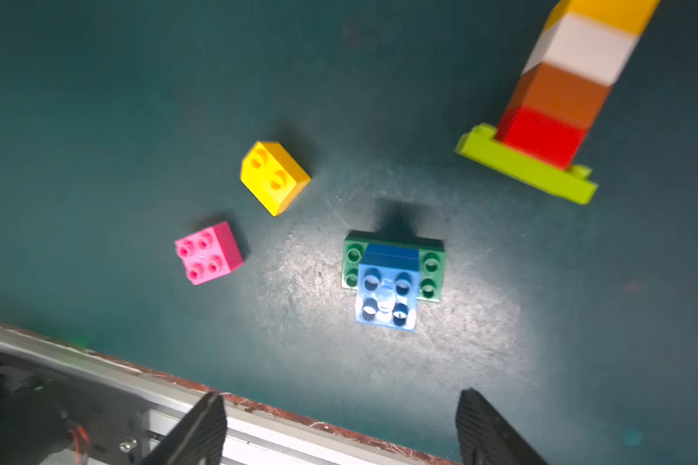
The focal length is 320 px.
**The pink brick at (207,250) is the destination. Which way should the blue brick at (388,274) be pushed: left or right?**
Left.

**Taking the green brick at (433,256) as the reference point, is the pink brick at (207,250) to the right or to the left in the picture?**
Left.

